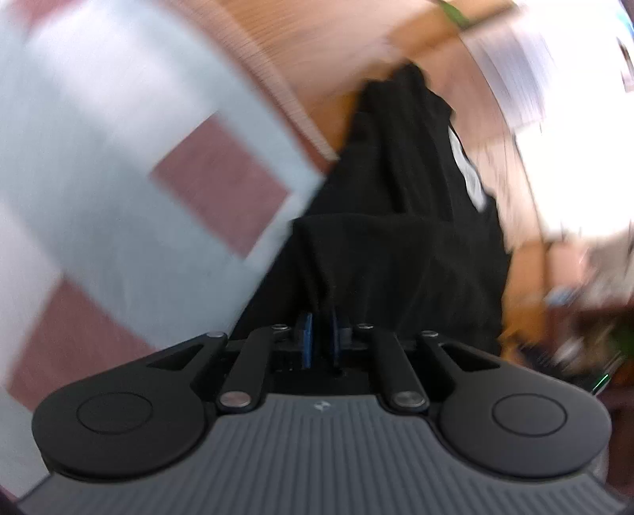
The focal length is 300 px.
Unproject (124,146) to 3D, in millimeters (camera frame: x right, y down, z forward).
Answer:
(-90, -49, 111)

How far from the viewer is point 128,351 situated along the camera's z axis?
0.343ft

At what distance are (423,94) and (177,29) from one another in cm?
27.9

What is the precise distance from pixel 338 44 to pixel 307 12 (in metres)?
0.045

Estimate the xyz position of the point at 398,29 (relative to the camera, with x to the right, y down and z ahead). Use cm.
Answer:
(11.9, -33.1, 34.1)

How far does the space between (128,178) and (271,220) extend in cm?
8.0

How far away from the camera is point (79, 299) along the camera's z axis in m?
0.093

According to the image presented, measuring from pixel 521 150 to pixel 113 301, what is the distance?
1318mm

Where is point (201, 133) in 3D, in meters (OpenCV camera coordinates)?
(-0.061, -0.062, 0.140)

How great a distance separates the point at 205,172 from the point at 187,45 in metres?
0.088

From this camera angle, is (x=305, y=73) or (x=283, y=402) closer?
(x=283, y=402)

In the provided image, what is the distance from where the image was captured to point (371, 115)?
0.240 metres

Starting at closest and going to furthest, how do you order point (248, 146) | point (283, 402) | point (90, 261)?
point (283, 402), point (90, 261), point (248, 146)

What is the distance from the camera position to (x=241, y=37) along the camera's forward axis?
6.42 inches

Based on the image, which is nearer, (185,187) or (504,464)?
(504,464)

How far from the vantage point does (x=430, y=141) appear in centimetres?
27.4

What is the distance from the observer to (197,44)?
0.457 feet

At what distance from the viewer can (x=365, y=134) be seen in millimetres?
229

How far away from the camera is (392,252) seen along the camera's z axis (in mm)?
191

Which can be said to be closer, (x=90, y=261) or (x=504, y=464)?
(x=504, y=464)

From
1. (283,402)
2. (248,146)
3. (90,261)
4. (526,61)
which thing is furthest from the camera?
(526,61)

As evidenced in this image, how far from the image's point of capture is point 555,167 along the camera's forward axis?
0.946m

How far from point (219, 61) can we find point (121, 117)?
7.5 cm
